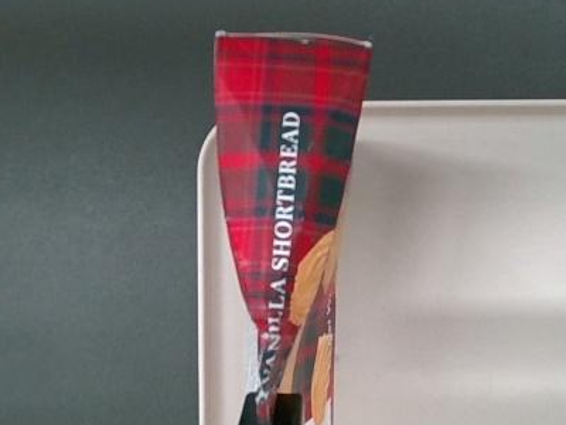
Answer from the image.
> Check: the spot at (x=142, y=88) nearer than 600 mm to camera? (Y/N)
Y
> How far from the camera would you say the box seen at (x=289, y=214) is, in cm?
Maybe 14.1 cm.
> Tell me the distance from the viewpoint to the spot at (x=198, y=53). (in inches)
Maybe 11.5 in.
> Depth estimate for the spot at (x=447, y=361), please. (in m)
Around 0.271 m.
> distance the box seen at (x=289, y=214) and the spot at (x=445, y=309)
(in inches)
Approximately 6.4 in.
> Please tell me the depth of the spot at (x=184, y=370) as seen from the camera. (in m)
Roughly 0.281 m.
